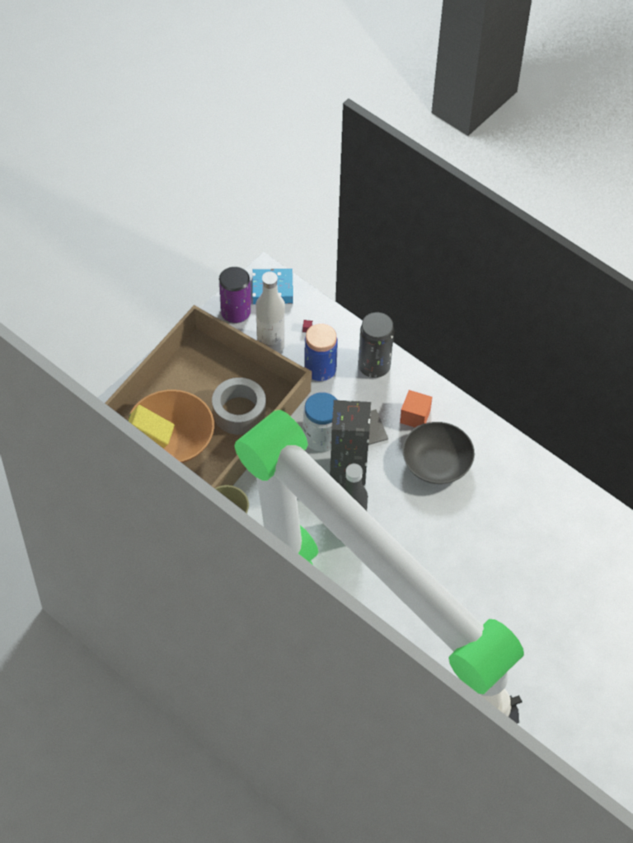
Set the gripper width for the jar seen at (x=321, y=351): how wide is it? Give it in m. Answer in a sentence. That'd be about 0.07 m.
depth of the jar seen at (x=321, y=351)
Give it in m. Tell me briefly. 3.46 m or so.
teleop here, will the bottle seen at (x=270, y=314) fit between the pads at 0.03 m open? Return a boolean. false
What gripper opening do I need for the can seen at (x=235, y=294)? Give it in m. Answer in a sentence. That'd be about 0.06 m.
